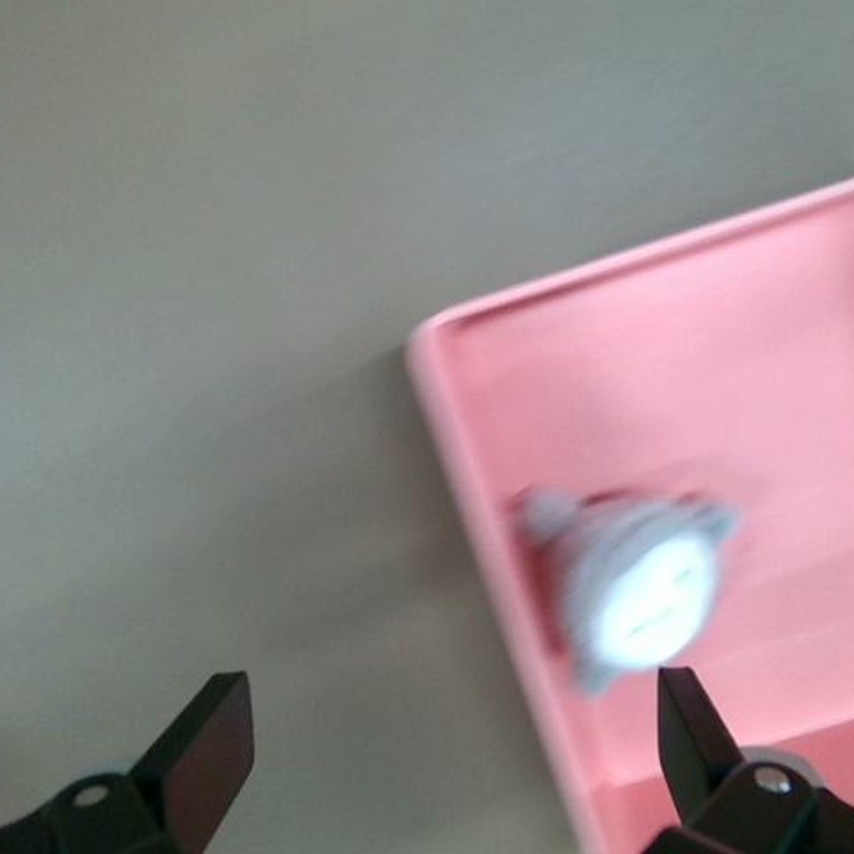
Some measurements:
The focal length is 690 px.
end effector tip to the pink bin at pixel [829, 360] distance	0.286 m
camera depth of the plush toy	0.317 m
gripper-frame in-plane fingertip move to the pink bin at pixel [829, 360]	0.186 m to the right; 0.073 m up
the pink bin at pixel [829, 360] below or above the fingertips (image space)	above
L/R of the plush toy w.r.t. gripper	right
